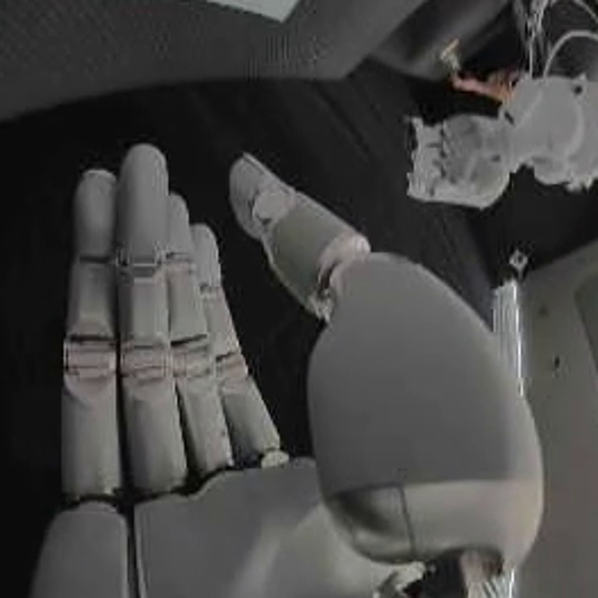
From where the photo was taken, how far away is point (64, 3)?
15.2cm

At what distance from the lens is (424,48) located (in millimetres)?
1176

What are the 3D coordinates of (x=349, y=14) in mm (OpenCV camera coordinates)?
(96, -419, 470)

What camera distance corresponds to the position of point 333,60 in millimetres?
623

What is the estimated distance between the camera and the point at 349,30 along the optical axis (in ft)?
1.750

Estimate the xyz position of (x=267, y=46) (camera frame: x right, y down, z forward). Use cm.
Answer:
(-4.9, -32.1, 42.2)

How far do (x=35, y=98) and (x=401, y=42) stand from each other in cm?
143.2

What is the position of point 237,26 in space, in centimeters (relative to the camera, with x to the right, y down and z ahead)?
(-7.8, -28.4, 33.4)

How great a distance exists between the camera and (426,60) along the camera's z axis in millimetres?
1238

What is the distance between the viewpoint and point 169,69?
323mm

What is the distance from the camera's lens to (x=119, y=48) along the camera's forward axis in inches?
9.32

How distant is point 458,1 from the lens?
0.979m

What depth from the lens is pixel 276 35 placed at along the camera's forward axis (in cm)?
40.8
